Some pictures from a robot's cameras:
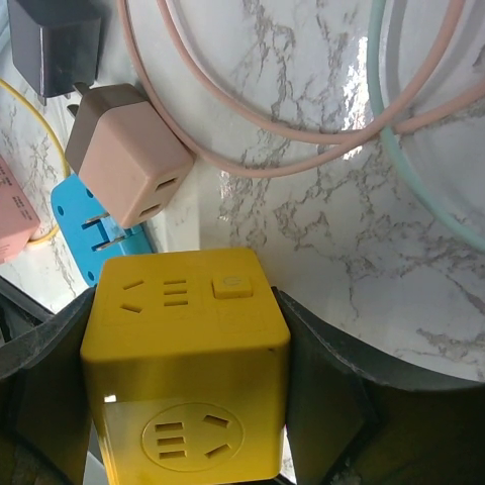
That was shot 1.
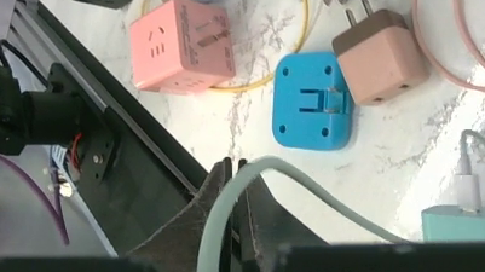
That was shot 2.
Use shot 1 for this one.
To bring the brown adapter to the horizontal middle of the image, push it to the right.
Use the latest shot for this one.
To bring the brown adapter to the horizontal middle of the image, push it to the left.
